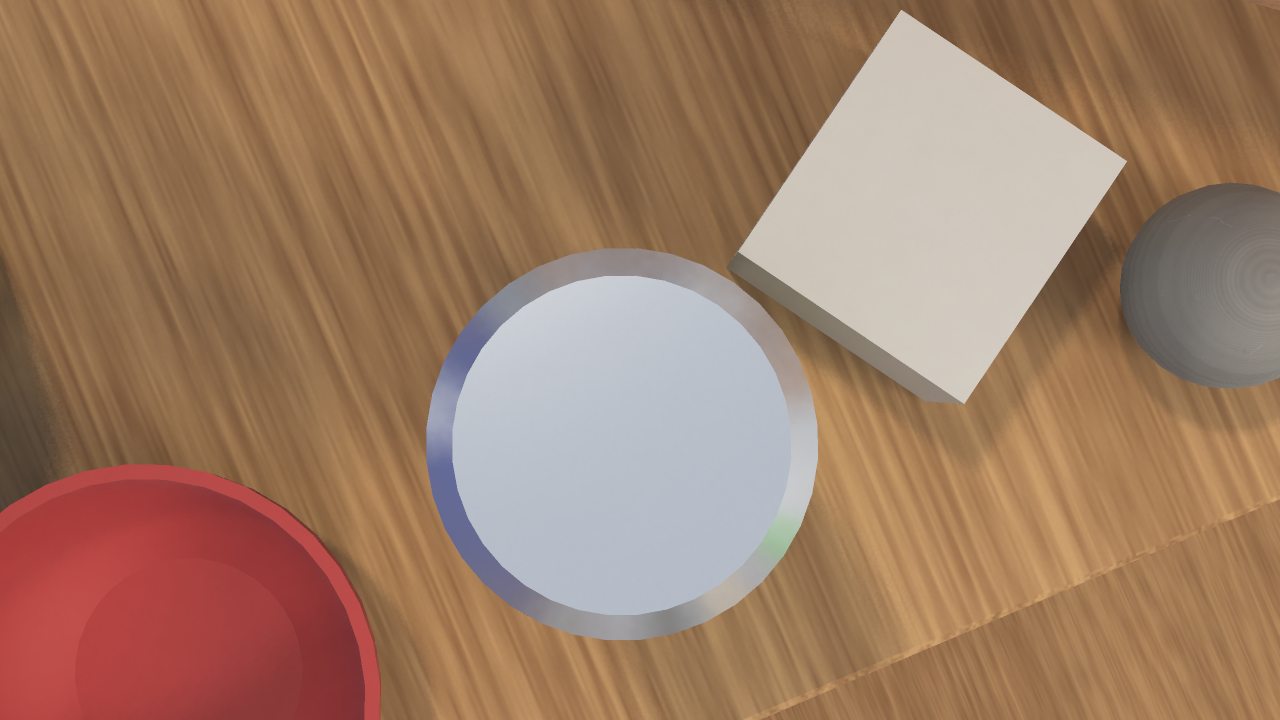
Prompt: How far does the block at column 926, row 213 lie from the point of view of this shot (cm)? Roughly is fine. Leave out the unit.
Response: 29

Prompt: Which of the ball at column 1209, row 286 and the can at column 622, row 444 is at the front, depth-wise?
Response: can

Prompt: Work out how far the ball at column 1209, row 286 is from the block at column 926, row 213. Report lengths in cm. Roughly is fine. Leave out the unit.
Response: 6

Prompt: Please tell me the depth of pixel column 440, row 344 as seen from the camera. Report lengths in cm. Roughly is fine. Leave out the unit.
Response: 33

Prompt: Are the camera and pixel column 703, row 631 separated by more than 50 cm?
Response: no

